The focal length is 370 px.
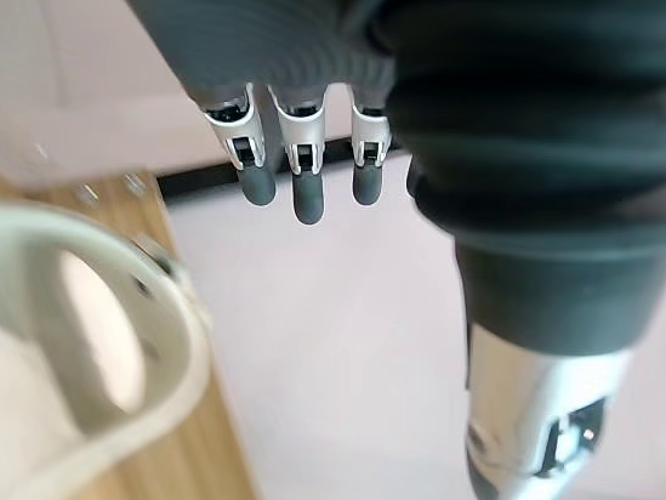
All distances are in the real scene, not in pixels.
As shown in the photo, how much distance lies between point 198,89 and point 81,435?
15.8cm

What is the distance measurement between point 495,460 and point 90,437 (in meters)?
0.17

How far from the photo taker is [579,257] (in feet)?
0.15

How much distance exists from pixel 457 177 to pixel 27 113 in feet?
0.89

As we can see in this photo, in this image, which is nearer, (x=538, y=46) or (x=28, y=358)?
(x=538, y=46)

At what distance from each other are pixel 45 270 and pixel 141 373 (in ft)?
0.20

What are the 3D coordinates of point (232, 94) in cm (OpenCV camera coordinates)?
(-2.5, -3.9, 9.4)

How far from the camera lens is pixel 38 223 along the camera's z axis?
0.512 ft

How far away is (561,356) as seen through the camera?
52mm

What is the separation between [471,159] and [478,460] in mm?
58

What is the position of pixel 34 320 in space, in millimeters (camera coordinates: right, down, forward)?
(-130, 31, 155)

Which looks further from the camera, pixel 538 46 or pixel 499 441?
pixel 499 441

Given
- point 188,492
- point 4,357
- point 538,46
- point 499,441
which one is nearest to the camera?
point 538,46

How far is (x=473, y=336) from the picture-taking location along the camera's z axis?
0.06 meters

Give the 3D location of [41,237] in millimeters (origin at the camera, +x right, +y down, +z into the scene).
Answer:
(-126, -5, 157)

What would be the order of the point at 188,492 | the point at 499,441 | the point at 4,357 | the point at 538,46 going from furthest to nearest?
the point at 188,492
the point at 4,357
the point at 499,441
the point at 538,46

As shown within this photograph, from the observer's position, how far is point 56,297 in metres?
0.16

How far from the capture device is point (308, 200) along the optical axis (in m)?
0.18

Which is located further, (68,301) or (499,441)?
(68,301)

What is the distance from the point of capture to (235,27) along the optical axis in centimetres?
5.5

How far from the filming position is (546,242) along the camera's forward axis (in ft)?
0.15

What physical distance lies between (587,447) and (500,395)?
19mm

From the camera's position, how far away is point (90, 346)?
0.16m
